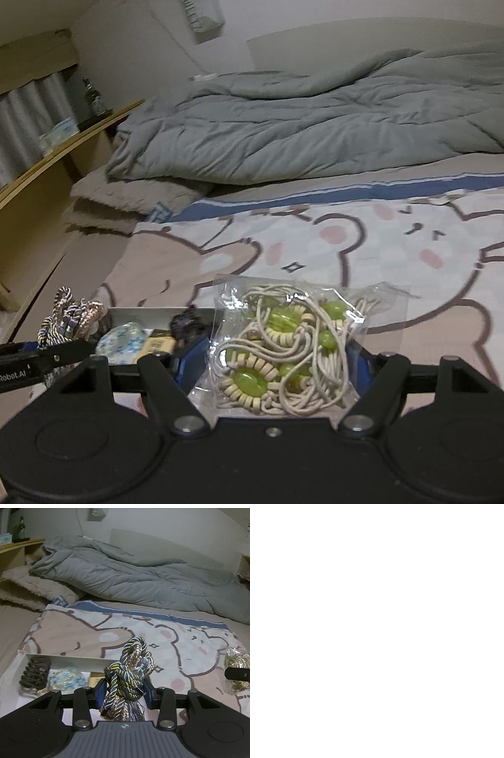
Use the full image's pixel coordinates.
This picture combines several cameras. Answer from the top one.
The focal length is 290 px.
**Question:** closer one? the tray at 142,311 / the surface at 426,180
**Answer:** tray at 142,311

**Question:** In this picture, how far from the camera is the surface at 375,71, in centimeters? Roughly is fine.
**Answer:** 80

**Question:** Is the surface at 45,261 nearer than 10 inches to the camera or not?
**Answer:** No

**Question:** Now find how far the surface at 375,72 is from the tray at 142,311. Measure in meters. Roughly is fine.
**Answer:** 1.00

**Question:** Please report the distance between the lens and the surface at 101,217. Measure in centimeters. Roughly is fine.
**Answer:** 81

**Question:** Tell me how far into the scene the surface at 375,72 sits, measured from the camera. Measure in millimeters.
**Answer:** 797

